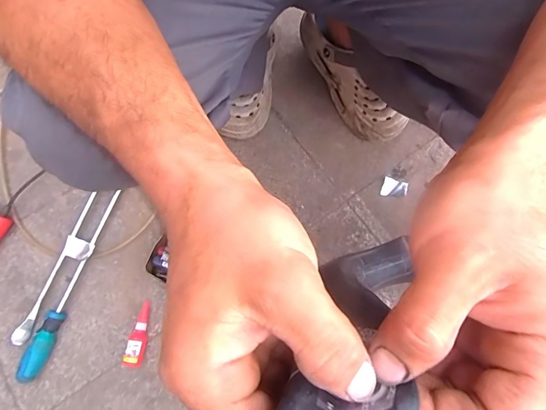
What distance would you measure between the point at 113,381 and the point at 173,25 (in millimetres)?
511

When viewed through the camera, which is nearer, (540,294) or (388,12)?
(540,294)

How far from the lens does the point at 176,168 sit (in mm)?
165

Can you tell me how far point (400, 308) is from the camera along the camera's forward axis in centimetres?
14.7

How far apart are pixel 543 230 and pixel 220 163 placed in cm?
13.4

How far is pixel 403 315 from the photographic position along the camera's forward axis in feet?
0.472

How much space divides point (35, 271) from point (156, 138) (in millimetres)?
563

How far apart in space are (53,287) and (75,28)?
1.694ft

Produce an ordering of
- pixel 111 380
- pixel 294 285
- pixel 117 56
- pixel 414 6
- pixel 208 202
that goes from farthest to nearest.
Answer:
pixel 111 380, pixel 414 6, pixel 117 56, pixel 208 202, pixel 294 285

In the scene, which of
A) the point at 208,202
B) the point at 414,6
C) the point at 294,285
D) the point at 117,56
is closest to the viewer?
the point at 294,285

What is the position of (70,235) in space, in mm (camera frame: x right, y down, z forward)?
(-333, 50, 601)

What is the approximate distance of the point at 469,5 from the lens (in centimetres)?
32.1

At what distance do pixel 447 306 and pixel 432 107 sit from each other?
261 millimetres

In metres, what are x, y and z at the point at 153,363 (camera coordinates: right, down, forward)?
(-0.185, 0.244, 0.565)

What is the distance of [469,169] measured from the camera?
161 mm

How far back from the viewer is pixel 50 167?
30.1 cm

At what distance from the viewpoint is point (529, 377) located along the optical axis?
5.29 inches

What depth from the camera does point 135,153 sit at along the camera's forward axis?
176 millimetres

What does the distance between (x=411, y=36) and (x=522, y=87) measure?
0.209 m

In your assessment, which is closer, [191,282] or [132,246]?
[191,282]

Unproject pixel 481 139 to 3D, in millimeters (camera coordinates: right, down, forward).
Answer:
(101, -31, 176)

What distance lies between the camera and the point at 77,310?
58.0cm
